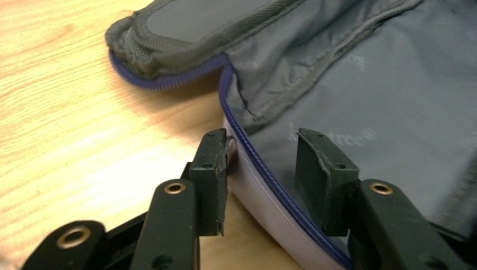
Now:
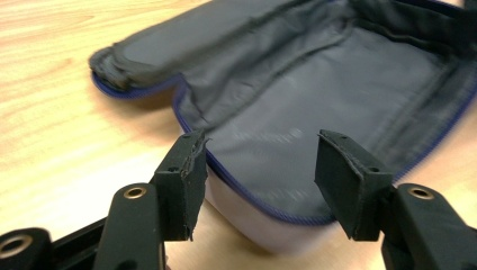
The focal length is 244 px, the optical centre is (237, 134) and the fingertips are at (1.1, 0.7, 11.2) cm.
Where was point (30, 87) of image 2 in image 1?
[27, 61]
